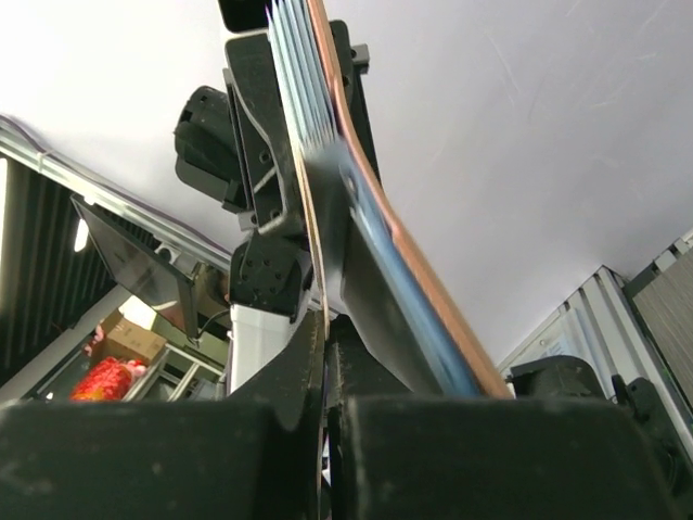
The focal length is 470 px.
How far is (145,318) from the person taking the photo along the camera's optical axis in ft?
13.944

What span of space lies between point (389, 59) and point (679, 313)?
43.1 centimetres

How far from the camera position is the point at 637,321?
55.3 cm

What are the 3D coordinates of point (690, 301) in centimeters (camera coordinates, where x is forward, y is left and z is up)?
(48.9, -35.6, -4.3)

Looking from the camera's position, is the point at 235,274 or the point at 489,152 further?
the point at 489,152

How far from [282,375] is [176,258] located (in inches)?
28.19

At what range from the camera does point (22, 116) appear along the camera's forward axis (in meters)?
0.710

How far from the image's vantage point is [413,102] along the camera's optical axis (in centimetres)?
60.0

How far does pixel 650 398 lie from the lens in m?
0.457

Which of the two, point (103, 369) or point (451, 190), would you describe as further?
point (103, 369)

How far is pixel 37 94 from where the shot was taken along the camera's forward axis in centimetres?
68.4

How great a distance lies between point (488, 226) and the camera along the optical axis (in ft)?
2.181

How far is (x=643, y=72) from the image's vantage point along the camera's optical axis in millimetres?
534

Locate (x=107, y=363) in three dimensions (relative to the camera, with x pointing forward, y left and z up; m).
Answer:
(3.849, 1.999, -0.863)

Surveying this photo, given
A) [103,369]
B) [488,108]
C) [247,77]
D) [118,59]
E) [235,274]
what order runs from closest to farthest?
1. [247,77]
2. [235,274]
3. [488,108]
4. [118,59]
5. [103,369]

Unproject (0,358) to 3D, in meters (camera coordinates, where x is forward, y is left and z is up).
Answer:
(3.566, 2.715, -0.774)

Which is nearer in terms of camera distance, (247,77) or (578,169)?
(247,77)

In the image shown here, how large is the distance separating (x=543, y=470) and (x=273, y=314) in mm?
344

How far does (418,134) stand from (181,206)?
14.91 inches

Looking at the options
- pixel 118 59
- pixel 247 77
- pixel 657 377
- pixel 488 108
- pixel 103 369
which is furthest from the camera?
pixel 103 369

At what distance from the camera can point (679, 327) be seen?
19.09 inches

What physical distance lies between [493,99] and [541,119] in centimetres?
6.4

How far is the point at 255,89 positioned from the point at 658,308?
0.512 metres
